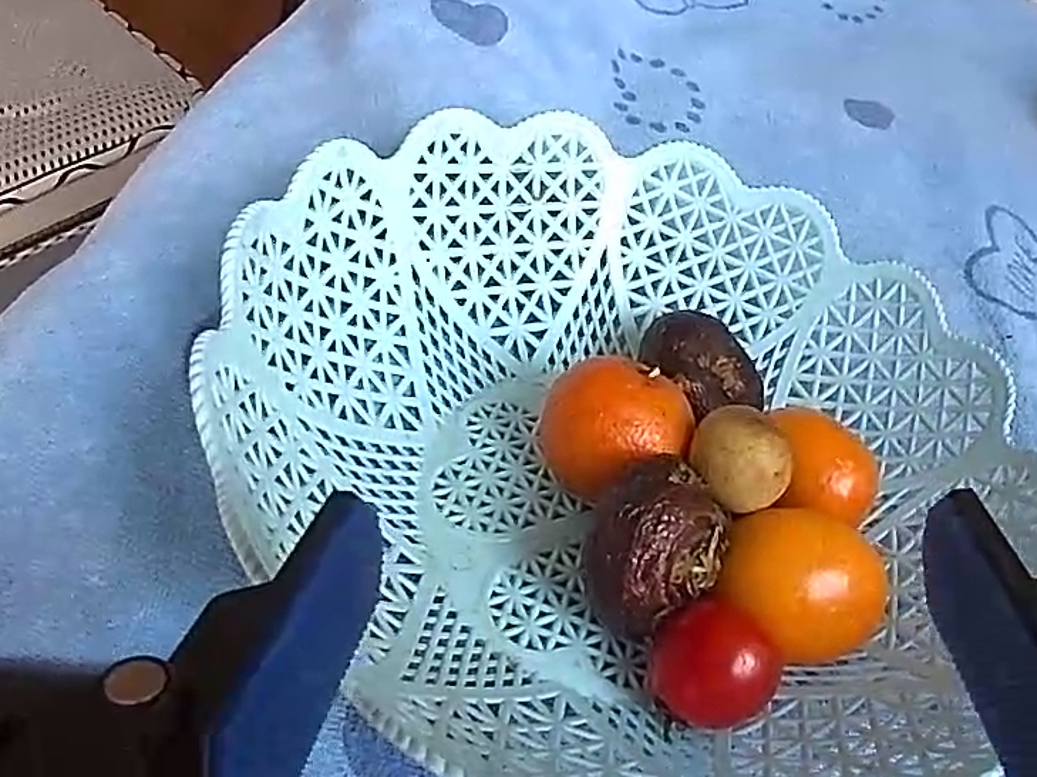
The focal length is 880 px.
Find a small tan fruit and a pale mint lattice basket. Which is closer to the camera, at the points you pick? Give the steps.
Small tan fruit: at (737, 453), depth ~ 20.1 cm
Pale mint lattice basket: at (406, 305), depth ~ 23.1 cm
Comparison: 20.1 < 23.1
Closer: small tan fruit
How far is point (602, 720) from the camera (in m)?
0.17
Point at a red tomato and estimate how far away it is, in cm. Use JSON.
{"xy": [713, 665], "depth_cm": 17.0}
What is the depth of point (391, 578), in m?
0.18
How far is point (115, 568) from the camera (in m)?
0.16
